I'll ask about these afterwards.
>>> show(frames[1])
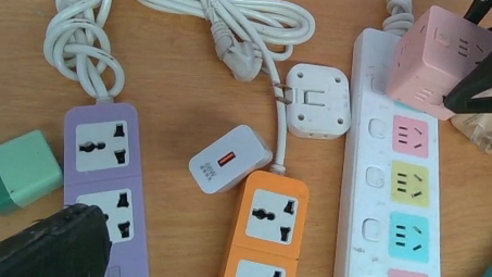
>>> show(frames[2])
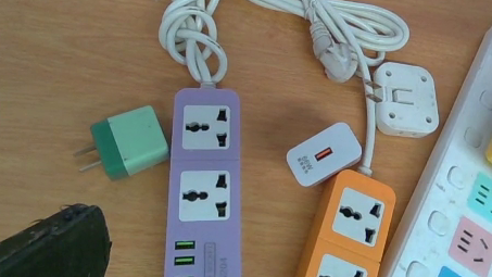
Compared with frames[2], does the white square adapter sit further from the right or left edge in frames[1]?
right
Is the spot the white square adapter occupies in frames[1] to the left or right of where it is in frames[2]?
left
